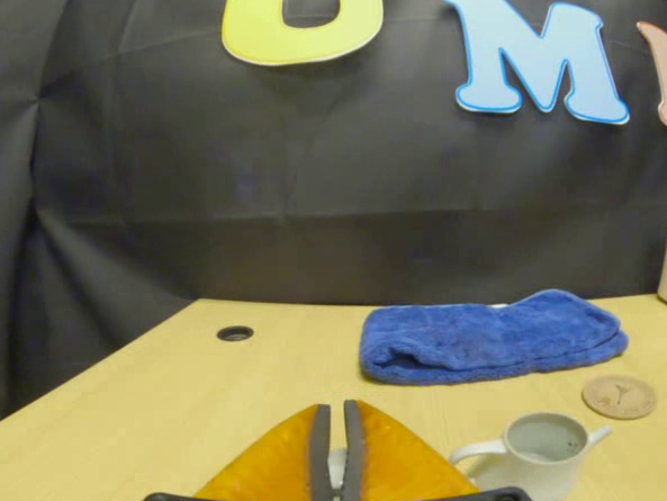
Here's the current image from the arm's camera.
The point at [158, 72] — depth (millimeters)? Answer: 564 mm
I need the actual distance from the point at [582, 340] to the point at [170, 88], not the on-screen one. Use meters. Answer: 0.820 m
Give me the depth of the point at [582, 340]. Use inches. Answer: 14.5 in
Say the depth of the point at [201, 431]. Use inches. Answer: 11.0 in
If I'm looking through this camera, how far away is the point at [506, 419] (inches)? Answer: 11.3 in
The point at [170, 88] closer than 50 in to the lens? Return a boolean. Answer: True
